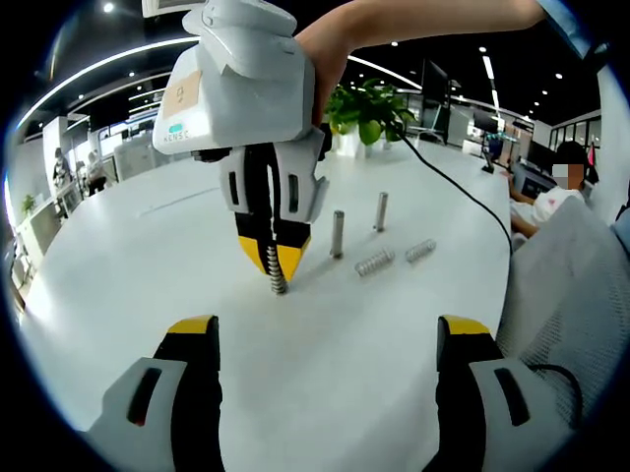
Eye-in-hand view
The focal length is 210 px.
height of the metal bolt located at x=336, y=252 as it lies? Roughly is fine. It's 0.06 m tall.
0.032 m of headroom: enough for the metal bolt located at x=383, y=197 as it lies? no
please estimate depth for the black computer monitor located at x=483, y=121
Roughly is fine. Looks like 3.29 m.
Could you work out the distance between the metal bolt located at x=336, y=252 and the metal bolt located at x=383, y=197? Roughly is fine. approx 0.10 m
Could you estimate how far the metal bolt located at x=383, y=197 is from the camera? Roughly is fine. Approximately 0.27 m.
